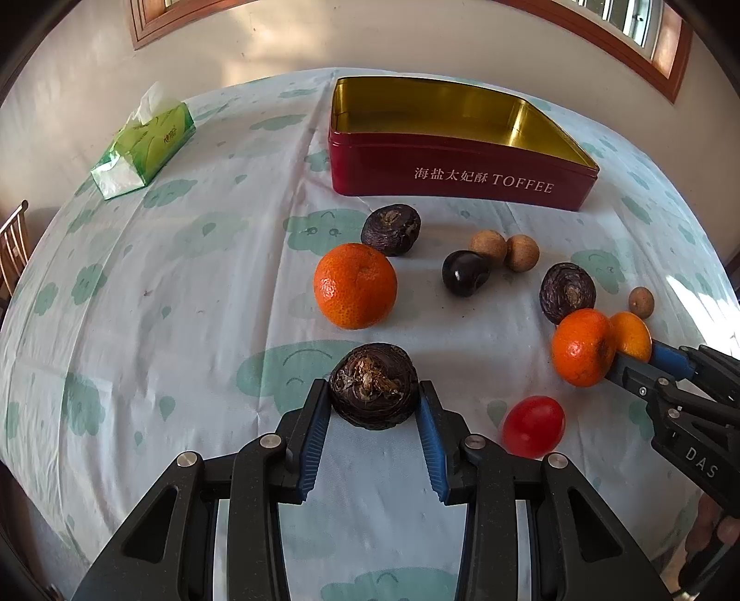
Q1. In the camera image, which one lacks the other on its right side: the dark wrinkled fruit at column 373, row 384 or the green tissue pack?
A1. the dark wrinkled fruit

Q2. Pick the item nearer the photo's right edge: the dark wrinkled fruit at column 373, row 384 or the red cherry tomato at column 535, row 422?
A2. the red cherry tomato

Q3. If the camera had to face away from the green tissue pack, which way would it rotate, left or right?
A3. right

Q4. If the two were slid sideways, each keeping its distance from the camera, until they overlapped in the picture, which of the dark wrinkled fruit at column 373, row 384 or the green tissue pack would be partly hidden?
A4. the green tissue pack

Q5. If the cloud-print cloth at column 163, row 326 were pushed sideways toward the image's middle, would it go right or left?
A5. right

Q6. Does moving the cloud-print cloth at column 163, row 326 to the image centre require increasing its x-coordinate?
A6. yes

